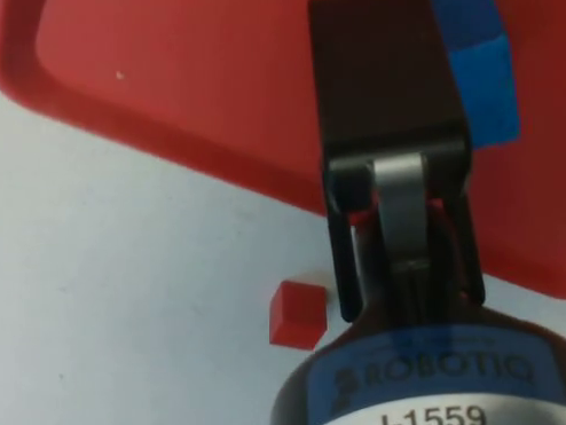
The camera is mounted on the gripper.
lens-to-point at (101,25) distance: 28.8 centimetres
farther from viewpoint the point at (479,151) vs the point at (442,8): The point at (479,151)
estimated depth of the point at (500,175): 35.7 centimetres
distance between the point at (500,175) and the point at (60,195): 22.9 centimetres
the point at (52,423) camera distance: 57.5 centimetres
distance from the point at (442,8) to the point at (479,151): 11.1 centimetres
Euclidean the point at (136,231)–the point at (101,25): 13.6 centimetres
